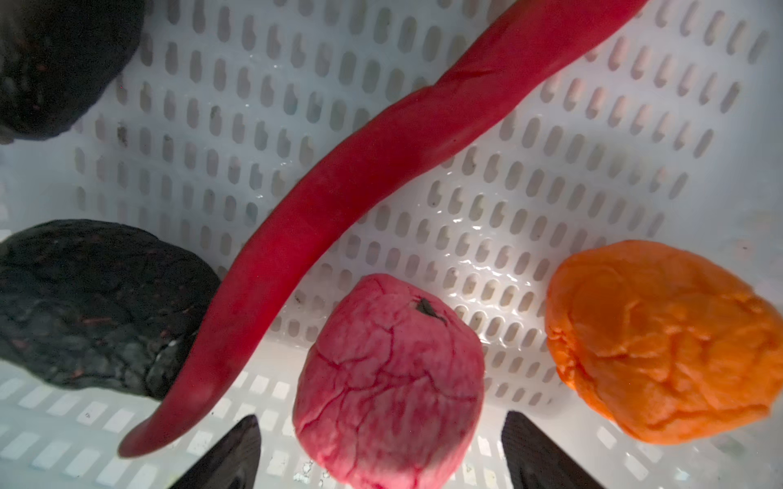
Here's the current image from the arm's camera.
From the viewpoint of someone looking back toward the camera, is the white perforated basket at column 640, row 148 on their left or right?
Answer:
Left
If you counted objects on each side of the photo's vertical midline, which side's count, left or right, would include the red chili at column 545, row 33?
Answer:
Right
